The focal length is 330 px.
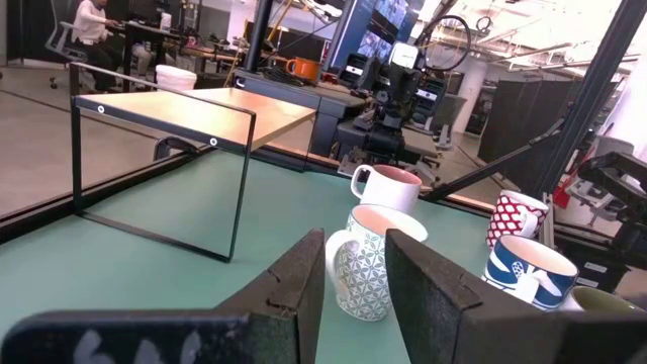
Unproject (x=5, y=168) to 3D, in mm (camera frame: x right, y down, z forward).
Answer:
(-1994, -106, 2015)

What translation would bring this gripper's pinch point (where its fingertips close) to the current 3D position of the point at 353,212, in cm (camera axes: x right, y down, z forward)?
(1.8, 1.0, 23.9)

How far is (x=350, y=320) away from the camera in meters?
0.347

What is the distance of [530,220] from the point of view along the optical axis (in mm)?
555

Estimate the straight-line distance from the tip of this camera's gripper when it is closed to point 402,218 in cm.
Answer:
27.2

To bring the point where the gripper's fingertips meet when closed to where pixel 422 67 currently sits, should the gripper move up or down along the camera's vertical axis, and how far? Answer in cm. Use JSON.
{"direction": "up", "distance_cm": 23.1}

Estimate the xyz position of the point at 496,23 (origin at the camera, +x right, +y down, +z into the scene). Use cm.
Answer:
(179.7, -170.3, 341.8)

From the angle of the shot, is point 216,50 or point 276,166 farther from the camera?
point 216,50

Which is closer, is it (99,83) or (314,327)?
(314,327)

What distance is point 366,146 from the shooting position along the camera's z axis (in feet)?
2.441

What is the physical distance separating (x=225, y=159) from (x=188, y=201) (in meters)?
0.227

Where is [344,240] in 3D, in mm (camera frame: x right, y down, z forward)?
(18, 55, 327)

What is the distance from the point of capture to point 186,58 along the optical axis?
13.270 feet

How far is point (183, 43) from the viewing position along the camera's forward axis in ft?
12.903

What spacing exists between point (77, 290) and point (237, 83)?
3.045ft

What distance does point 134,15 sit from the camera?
12.390ft

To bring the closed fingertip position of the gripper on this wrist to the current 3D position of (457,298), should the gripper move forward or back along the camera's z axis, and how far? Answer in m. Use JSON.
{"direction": "back", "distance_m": 0.048}

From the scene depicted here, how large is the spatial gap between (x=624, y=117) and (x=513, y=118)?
106.6 centimetres

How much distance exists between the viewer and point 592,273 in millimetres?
739

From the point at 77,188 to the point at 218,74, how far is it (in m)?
4.021

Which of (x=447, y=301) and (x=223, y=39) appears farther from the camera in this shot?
(x=223, y=39)

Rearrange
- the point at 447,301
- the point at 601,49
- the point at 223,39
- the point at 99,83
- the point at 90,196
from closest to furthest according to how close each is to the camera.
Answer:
the point at 447,301
the point at 90,196
the point at 601,49
the point at 99,83
the point at 223,39

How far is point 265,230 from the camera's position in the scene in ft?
1.566

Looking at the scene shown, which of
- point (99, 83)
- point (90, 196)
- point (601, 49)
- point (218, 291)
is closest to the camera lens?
point (218, 291)

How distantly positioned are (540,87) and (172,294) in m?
3.408

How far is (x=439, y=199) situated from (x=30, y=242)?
0.718 metres

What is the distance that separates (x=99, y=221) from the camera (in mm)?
395
